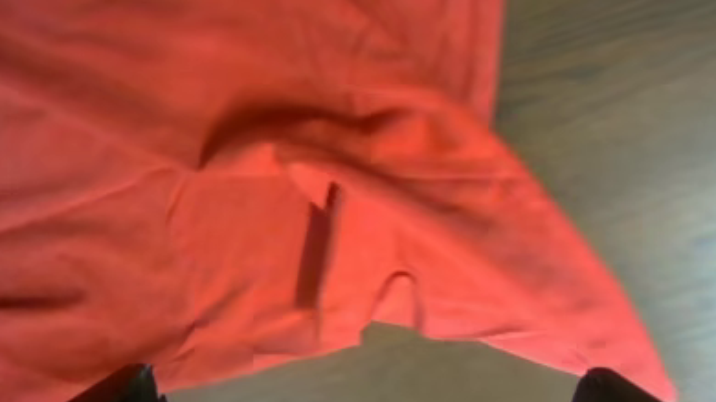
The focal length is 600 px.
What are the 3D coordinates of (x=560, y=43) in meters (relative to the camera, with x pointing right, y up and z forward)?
(0.102, 0.080, 0.295)

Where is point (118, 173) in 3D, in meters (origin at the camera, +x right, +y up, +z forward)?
(-0.146, 0.017, 0.365)

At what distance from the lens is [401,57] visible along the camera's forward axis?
1.029 ft

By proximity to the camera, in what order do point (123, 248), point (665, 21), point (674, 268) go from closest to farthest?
point (665, 21)
point (674, 268)
point (123, 248)

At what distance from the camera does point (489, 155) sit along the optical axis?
0.32 metres

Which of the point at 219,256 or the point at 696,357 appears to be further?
the point at 219,256

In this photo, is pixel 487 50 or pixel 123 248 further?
pixel 123 248

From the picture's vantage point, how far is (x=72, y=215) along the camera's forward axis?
379mm

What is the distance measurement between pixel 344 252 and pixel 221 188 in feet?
0.27

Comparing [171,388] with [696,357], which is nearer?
[696,357]

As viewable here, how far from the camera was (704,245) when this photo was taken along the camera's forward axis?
0.30 metres

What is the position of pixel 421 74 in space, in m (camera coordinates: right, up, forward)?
(0.034, 0.067, 0.313)

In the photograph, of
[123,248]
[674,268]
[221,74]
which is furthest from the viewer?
[123,248]

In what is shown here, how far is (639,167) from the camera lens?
0.30 meters

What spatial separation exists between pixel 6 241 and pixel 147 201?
0.11m

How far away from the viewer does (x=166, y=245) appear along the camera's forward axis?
369 millimetres

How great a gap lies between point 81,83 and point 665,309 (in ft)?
1.17

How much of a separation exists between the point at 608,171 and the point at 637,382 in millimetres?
118

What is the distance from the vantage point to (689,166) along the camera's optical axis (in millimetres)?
295

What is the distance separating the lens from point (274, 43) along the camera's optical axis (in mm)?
327

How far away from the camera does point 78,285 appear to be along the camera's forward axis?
0.39m

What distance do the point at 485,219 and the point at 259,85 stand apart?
5.72 inches

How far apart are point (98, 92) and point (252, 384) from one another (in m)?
0.20
